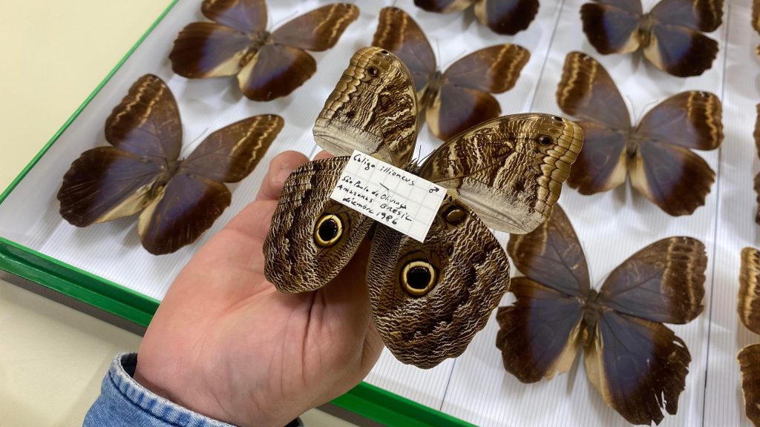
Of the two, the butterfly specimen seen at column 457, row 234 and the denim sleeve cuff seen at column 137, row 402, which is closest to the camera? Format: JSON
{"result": "butterfly specimen"}
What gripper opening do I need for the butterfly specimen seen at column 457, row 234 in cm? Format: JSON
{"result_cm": 11.8}
